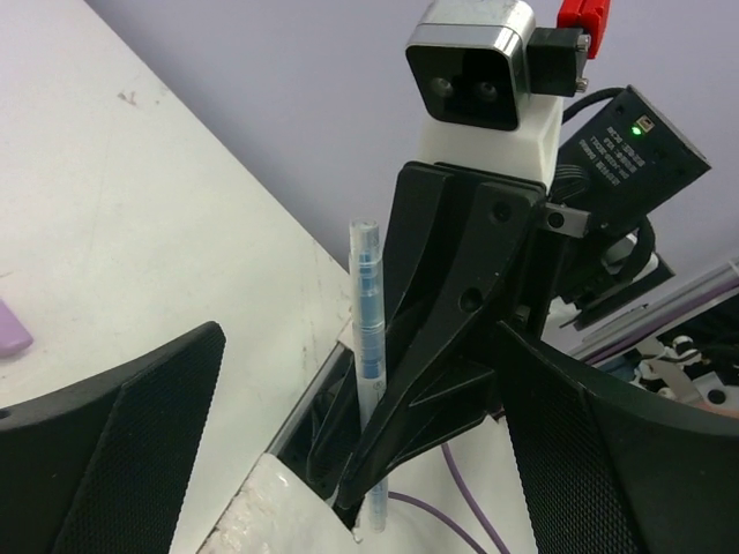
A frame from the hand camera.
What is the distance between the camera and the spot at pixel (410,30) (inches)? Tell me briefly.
Looking through the camera, the spot at pixel (410,30) is about 24.0in away.
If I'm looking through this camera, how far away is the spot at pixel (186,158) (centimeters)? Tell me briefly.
From the lens, the spot at pixel (186,158) is about 62.8cm away.
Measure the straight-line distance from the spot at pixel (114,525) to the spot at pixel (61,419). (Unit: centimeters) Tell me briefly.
distance from the spot at pixel (114,525) to the spot at pixel (61,419) is roughly 2.8cm
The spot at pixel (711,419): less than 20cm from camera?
yes
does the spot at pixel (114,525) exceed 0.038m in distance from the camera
yes
